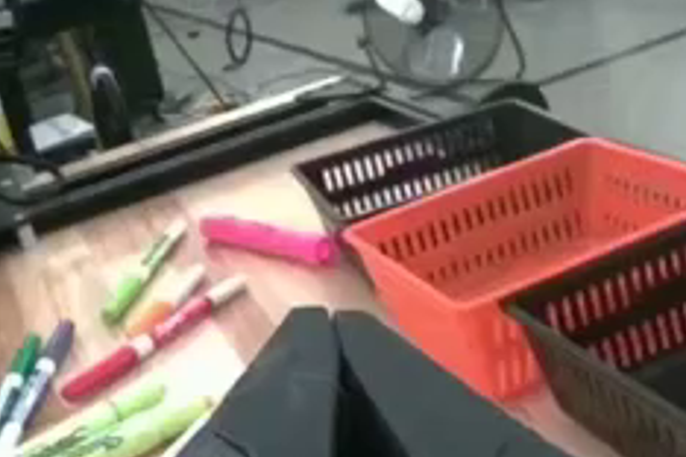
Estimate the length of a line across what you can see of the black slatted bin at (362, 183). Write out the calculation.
Actual span: about 15.1 cm
Opposite edges: (315, 201), (540, 110)
Span in the image = sqrt((540 - 315)^2 + (201 - 110)^2) = 243 px
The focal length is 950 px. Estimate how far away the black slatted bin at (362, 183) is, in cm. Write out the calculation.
Depth = focal length * actual span / span in the image = 950 * 15.1 / 243 = 59.0 cm
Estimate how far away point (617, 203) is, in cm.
48.7
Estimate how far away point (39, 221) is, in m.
0.752
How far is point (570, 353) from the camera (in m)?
0.338
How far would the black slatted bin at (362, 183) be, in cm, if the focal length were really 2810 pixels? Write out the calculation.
Depth = focal length * actual span / span in the image = 2810 * 15.1 / 243 = 174.6 cm
